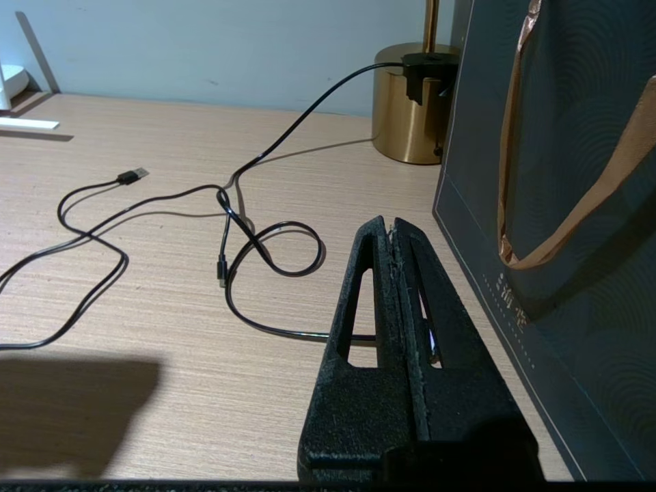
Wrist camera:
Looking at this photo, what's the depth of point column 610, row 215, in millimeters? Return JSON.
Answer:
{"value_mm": 210}
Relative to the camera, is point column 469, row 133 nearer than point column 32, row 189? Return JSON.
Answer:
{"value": true}
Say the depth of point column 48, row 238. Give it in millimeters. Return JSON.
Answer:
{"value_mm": 447}
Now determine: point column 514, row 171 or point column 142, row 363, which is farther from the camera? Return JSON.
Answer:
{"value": "point column 142, row 363"}
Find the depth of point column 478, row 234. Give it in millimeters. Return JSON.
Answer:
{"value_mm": 355}
